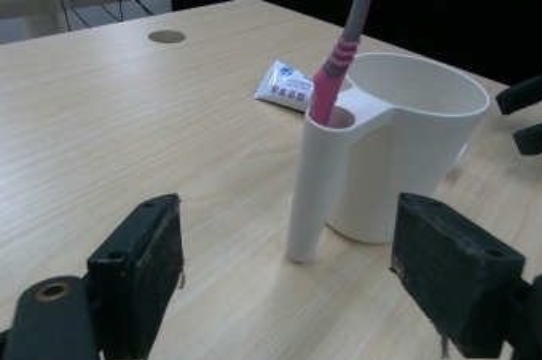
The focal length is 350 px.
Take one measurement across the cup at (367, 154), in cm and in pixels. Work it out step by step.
Actual size ≈ 14.7 cm
Edges: (291, 259), (435, 62)
Apparent size = sqrt((435 - 291)^2 + (259 - 62)^2) = 244 px
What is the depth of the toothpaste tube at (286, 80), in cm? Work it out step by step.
Actual size ≈ 4.0 cm
Edges: (280, 103), (291, 66)
Apparent size = sqrt((291 - 280)^2 + (103 - 66)^2) = 39 px
Depth = focal length * actual size / apparent size = 350 * 4.0 / 39 = 35.9 cm
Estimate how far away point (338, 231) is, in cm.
22.7
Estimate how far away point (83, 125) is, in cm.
29.6
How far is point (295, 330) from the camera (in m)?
0.178
